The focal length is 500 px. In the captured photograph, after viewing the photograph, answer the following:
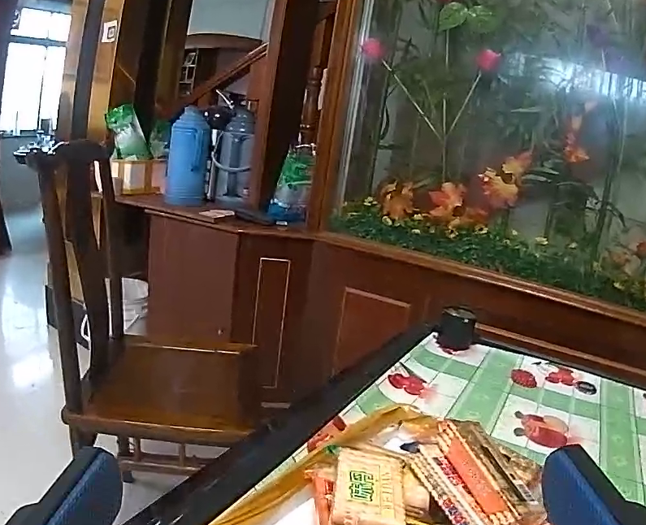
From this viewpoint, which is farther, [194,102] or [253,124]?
[194,102]

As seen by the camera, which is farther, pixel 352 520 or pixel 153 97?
pixel 153 97

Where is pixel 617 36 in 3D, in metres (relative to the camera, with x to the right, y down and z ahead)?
(0.856, -0.685, 1.185)

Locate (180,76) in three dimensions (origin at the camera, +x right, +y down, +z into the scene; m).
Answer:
(-0.665, -0.881, 2.184)

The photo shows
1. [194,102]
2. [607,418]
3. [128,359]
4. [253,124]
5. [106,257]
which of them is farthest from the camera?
[194,102]

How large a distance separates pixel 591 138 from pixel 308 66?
1014 mm

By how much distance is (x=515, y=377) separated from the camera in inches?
27.49

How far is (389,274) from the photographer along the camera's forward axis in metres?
1.563

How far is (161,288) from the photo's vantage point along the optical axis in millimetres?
1780

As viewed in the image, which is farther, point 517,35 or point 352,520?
point 517,35

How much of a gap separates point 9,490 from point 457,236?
5.188 ft

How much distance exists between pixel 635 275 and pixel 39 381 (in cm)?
221.3

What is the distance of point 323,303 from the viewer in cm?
168.0

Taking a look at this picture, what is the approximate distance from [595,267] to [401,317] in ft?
2.069

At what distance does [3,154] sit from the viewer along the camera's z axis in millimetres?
3616

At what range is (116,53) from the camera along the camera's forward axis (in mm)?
1866

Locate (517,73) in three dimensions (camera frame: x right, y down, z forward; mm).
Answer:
(574, -574, 1347)

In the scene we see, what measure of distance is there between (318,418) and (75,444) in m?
0.675

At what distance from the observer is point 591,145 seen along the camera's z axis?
4.241 ft

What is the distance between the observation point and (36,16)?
4.103 meters

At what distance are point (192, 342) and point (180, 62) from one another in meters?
1.485

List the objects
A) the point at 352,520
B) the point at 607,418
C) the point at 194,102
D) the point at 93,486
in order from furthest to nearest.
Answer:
the point at 194,102, the point at 607,418, the point at 352,520, the point at 93,486

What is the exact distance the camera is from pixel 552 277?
1.398m
